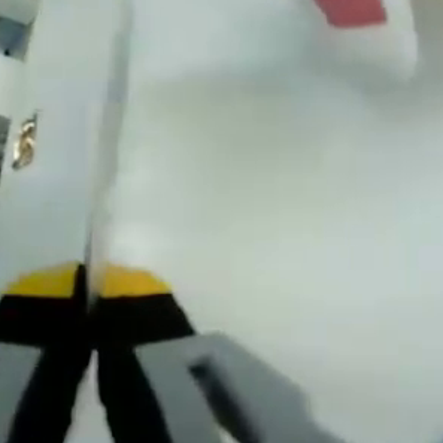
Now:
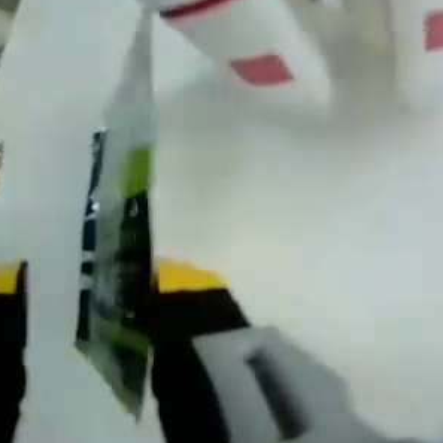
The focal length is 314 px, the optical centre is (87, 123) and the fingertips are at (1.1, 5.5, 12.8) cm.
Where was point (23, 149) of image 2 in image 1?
[60, 119]
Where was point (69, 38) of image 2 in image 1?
[102, 0]
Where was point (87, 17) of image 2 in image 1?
out of view
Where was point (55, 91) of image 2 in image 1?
[91, 56]
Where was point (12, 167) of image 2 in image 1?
[46, 138]
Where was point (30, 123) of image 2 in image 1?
[67, 92]
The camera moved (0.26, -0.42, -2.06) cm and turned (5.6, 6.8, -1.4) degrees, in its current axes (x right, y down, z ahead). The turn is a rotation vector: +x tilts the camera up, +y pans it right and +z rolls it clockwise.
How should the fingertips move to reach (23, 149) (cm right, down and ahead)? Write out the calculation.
Same point in image 1: (60, 119)
Lens distortion: small
Without the rotation = (60, 119) rotated by (-5.6, -6.8, 1.4) degrees = (21, 149)
Parallax in x = 21 - 23 = -2 px, too small to triangulate
Estimated depth ≈ 32.8 cm
Right of the camera = (x - centre x) × depth / focal length = (23 - 87) × 32.8 / 314 = -6.7 cm
Down from the camera = (y - centre y) × depth / focal length = (149 - 123) × 32.8 / 314 = 2.7 cm
From the fingertips = (right, down, depth) - fingertips = (-6.7, 2.7, 32.8) - (1.1, 5.5, 12.8) = (-7.8, -2.8, 20.0) cm
Would closing now pinch that exact spot? no
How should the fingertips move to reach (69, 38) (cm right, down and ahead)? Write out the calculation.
Same point in image 1: (102, 0)
Lens distortion: small
Without the rotation = (102, 0) rotated by (-5.6, -6.8, 1.4) degrees = (67, 34)
Parallax in y = 34 - 38 = -4 px, too small to triangulate
Estimated depth ≈ 33.4 cm
Right of the camera ≈ -2.0 cm
Down from the camera ≈ -9.4 cm
From the fingertips = (right, down, depth) - fingertips = (-2.0, -9.4, 33.4) - (1.1, 5.5, 12.8) = (-3.1, -14.9, 20.6) cm
Would closing now pinch that exact spot? no
